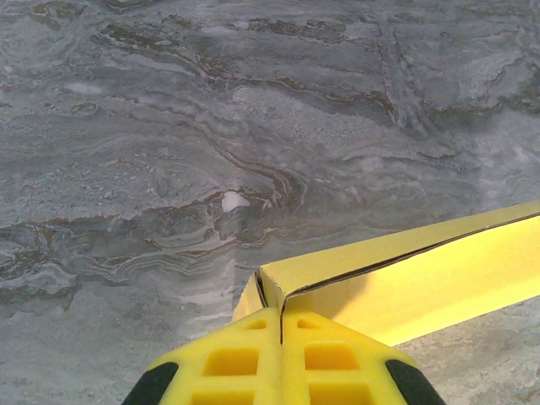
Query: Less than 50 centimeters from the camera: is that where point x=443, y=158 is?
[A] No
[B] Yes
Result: B
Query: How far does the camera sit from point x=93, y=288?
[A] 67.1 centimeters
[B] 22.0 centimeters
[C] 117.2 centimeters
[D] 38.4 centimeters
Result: B
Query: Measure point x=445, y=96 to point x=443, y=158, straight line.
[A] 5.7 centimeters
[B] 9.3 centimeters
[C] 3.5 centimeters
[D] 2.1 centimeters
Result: B
